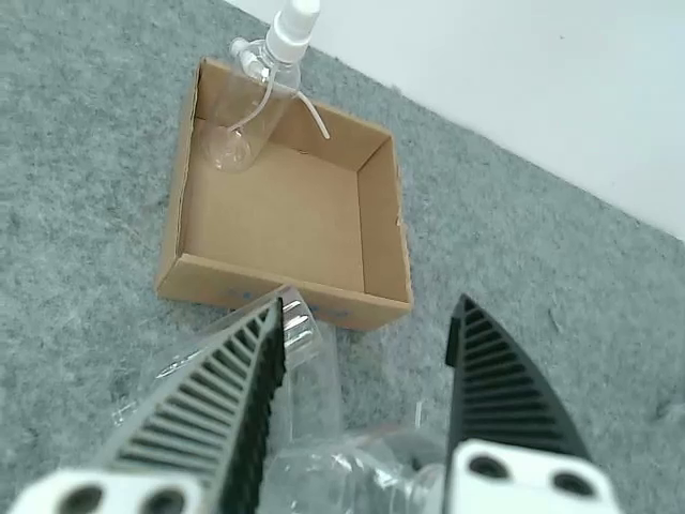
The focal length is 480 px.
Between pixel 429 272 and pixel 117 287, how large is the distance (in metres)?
0.285

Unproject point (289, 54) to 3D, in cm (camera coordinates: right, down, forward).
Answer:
(-3.7, -15.0, 34.4)

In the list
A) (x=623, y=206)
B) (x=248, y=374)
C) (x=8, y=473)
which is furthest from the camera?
(x=623, y=206)

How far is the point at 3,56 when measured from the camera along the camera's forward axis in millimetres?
344

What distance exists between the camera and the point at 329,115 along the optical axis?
0.422m

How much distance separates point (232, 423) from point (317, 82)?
18.62 inches

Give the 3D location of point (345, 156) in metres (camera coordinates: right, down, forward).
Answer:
(0.003, -0.106, 0.470)

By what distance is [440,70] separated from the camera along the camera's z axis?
1.786 feet

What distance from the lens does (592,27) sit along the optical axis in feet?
1.677

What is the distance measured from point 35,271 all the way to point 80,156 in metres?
0.091

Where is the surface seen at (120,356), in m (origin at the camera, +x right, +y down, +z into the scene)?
(-0.137, 0.056, 0.300)

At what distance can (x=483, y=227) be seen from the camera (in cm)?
54.2

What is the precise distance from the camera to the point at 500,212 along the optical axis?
565 millimetres

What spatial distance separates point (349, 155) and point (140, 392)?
0.933 feet

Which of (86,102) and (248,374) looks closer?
(248,374)

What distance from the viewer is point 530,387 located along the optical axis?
97 millimetres

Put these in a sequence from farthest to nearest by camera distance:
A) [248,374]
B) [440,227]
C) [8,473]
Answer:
[440,227]
[8,473]
[248,374]

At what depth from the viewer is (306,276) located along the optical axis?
16.06 inches

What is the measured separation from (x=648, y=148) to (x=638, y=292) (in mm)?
196

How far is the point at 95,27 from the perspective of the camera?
39.4 cm

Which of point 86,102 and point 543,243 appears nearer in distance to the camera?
point 86,102

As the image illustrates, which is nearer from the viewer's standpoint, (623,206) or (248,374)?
(248,374)

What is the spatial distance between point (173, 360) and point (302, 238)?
0.159 meters
